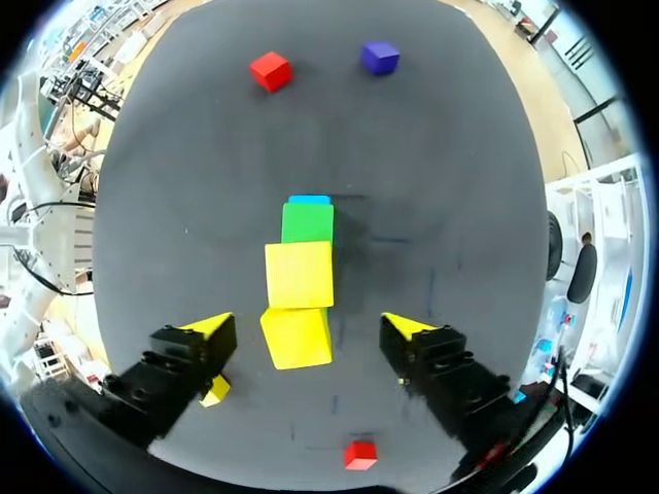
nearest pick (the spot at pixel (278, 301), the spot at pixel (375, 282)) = The spot at pixel (278, 301).
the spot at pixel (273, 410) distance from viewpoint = 7.3 in.
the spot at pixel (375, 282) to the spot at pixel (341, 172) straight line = 4.0 in.
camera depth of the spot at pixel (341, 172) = 7.3 in.
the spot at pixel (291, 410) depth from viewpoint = 7.2 in.
